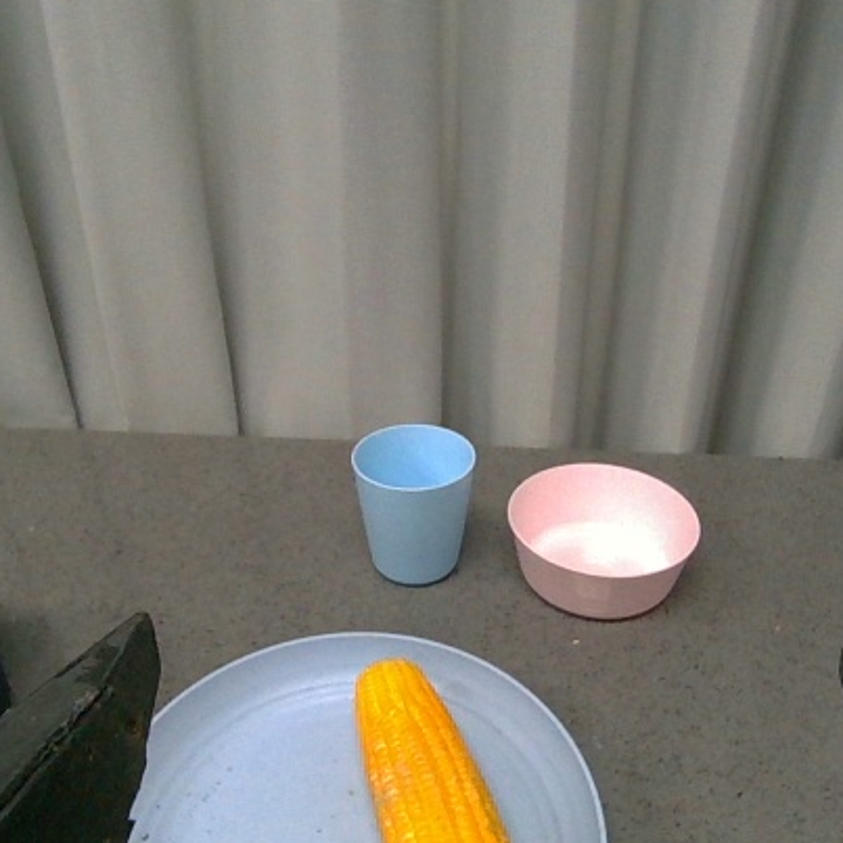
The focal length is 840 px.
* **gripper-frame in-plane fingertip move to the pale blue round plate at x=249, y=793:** Left 89 mm / down 276 mm.
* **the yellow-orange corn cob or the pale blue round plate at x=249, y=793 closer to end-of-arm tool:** The yellow-orange corn cob.
